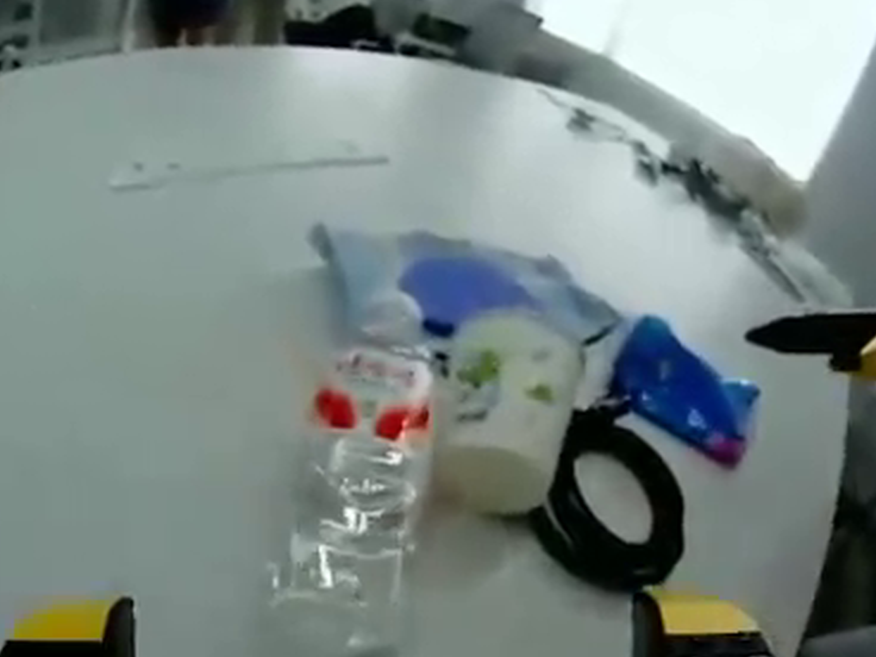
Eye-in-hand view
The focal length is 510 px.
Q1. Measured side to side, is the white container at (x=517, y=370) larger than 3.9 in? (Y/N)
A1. N

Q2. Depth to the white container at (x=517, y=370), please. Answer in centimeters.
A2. 21.9 cm

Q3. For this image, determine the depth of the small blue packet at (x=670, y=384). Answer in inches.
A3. 13.1 in

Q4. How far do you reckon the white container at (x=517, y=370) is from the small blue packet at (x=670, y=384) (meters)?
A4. 0.198 m

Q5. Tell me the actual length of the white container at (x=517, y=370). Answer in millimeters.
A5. 99 mm

